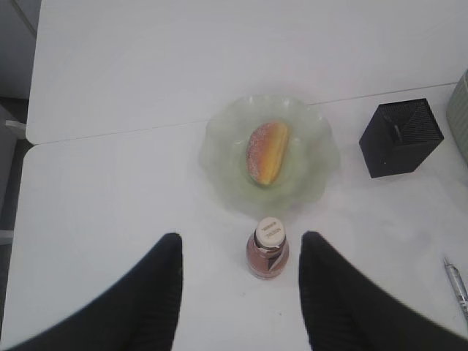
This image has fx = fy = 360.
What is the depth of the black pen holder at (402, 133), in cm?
55.6
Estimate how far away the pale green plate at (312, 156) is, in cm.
58.1
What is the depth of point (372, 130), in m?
0.562
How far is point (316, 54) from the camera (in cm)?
72.0
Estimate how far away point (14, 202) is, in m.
1.454
